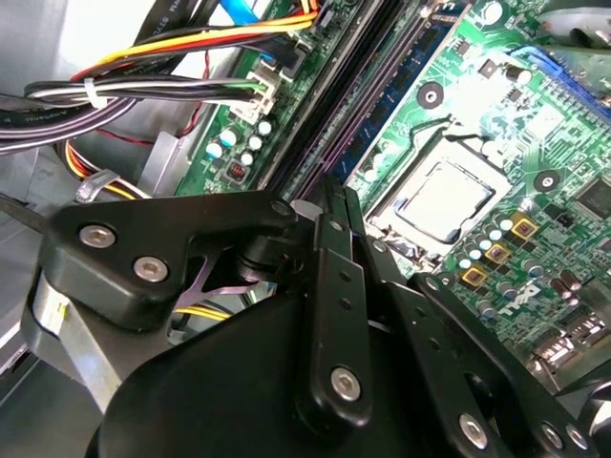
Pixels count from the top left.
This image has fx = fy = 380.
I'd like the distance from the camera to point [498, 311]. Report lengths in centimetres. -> It's 23.0 cm away.
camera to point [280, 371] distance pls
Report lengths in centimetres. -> Estimated at 6.9 cm.
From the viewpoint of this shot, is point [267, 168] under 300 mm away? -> Yes
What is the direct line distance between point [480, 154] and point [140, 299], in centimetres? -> Roughly 16.8 cm in a straight line.
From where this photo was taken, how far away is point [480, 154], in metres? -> Maybe 0.181 m.
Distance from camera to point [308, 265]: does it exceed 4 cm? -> Yes
